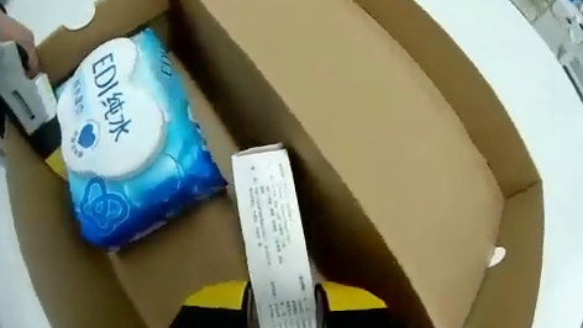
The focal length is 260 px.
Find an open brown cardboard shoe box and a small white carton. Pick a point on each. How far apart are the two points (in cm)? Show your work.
Open brown cardboard shoe box: pixel (381, 101), depth ≈ 13.1 cm
Small white carton: pixel (278, 262), depth ≈ 11.3 cm
Offset in the image plane ≈ 9.7 cm
Depth offset = 13.1 - 11.3 = 1.8 cm
Total distance = √(offset in the image plane² + depth offset²) = √(9.7² + 1.8²) = 9.9 cm
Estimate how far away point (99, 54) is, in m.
0.14
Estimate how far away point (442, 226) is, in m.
0.11
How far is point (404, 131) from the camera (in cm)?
12.7
